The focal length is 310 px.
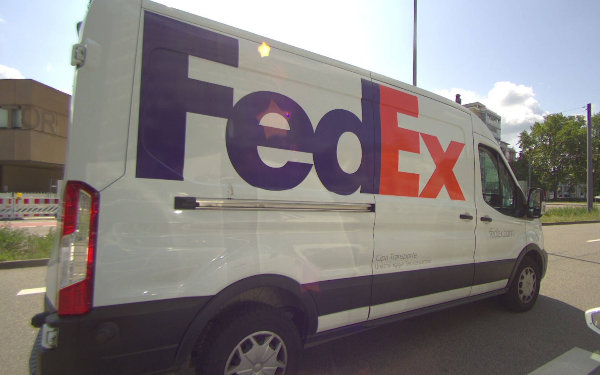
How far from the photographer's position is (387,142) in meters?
2.59

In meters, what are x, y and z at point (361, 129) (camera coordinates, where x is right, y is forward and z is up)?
(0.47, 2.43, 0.46)

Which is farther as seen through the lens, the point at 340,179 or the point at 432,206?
the point at 432,206

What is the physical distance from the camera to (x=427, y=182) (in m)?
2.88

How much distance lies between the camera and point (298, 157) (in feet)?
6.87

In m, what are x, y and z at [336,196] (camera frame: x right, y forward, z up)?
(0.25, 2.27, -0.05)

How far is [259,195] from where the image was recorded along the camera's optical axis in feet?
6.47

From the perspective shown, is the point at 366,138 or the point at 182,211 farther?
the point at 366,138

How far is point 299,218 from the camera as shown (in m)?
2.09

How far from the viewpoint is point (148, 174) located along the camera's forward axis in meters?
1.63

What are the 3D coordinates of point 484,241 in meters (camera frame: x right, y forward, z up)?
(2.02, 3.41, -0.55)

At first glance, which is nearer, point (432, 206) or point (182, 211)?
point (182, 211)

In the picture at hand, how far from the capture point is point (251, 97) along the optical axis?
6.34ft

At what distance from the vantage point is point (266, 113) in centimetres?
198

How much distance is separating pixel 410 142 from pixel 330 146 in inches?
36.0

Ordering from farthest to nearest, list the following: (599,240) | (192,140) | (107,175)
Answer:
1. (599,240)
2. (192,140)
3. (107,175)

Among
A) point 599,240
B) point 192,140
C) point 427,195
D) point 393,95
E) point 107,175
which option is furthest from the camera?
point 599,240

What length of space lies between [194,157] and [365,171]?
1320 millimetres

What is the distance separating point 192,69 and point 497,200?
364 centimetres

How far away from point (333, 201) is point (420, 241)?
105 centimetres

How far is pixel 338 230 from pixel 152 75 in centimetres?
153

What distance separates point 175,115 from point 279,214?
84 centimetres

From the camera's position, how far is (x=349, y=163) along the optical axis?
92.6 inches
